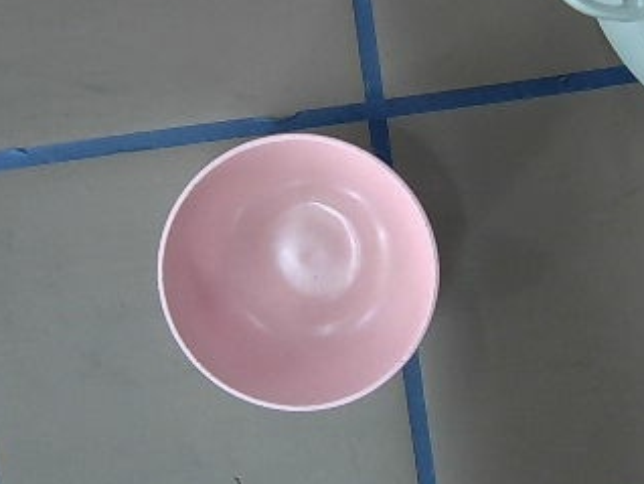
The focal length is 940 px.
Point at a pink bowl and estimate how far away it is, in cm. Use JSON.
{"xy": [298, 274], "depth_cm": 49.7}
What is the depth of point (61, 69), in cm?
49.2
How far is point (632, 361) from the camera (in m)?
0.507
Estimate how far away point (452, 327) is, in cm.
50.6
